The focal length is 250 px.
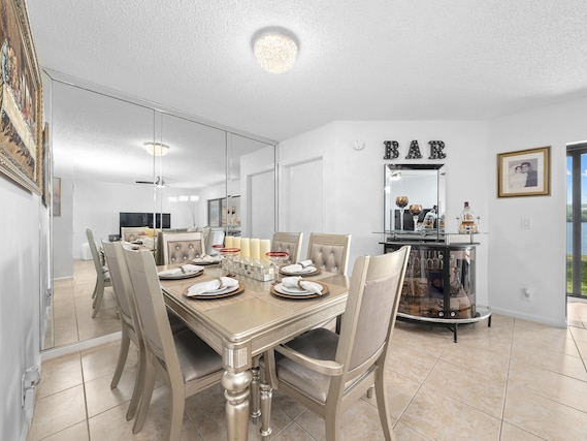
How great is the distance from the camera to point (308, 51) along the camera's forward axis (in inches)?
73.3

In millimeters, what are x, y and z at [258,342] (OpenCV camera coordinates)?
(-135, 469, 942)

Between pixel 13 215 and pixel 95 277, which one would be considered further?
pixel 95 277

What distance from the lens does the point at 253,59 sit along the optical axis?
1967 mm

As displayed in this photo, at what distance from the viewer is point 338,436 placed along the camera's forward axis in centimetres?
95

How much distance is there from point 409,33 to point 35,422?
10.9ft

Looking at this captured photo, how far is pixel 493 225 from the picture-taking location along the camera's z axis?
3.00 meters

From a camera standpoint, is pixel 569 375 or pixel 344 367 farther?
pixel 569 375

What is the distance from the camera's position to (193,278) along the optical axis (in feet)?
5.48

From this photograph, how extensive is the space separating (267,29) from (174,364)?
2.02m

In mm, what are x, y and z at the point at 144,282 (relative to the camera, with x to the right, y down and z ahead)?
(-623, 260, 1027)

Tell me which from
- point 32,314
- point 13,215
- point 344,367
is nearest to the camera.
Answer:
point 344,367

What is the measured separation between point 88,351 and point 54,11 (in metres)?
2.53

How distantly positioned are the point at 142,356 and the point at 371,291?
1.29 meters

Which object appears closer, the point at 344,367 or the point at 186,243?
the point at 344,367

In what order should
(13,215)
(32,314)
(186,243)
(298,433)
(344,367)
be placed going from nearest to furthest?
1. (344,367)
2. (13,215)
3. (298,433)
4. (32,314)
5. (186,243)

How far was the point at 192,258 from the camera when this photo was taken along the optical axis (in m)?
2.49

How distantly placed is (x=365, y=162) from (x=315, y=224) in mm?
1078

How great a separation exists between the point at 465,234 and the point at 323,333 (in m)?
2.08

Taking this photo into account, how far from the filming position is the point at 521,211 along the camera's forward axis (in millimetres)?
2822

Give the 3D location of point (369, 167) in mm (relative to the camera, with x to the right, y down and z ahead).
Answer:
(982, -676, 3155)

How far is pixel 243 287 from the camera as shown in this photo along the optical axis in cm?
141

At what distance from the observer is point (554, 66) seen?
2.01 meters
